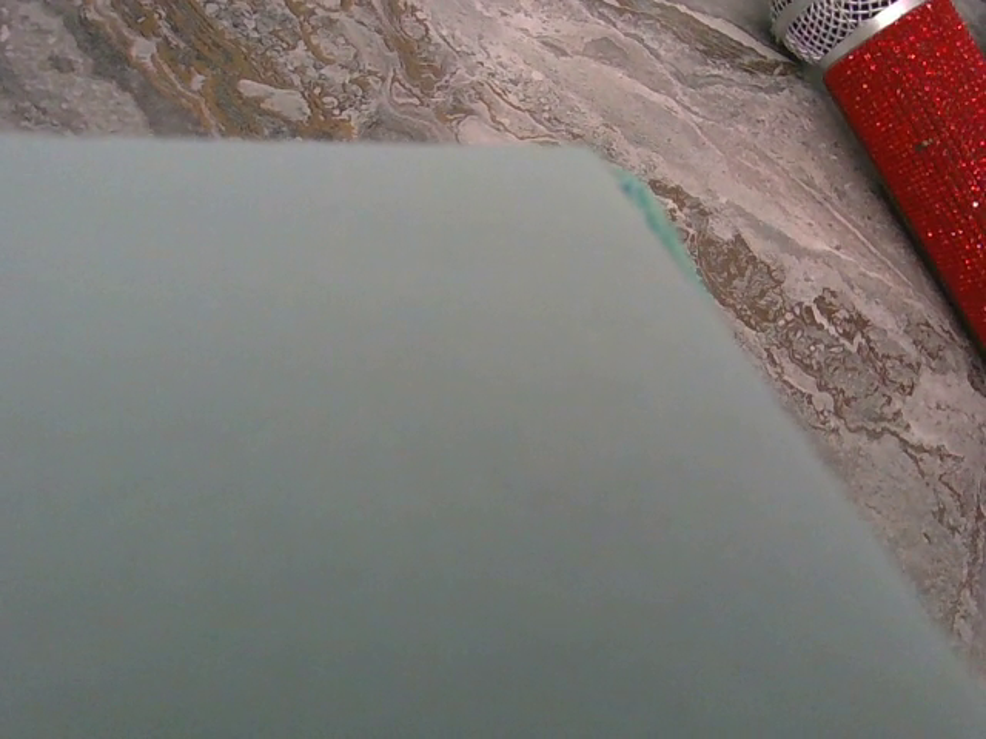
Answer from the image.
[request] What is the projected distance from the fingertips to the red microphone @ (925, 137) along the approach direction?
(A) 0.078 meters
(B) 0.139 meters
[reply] B
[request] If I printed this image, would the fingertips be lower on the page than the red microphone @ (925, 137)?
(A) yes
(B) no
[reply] A
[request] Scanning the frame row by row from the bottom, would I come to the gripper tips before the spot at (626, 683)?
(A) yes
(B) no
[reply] B
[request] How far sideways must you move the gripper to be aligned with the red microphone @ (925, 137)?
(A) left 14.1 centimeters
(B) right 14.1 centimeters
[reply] B
